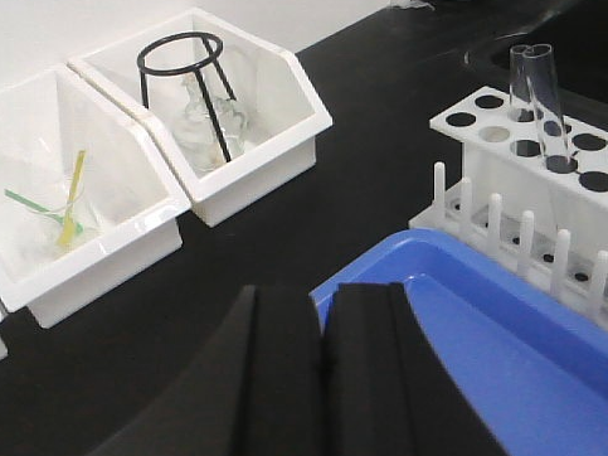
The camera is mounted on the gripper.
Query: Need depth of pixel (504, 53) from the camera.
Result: 75.3 cm
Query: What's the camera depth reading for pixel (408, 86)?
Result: 72.0 cm
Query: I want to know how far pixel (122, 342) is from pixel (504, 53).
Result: 55.7 cm
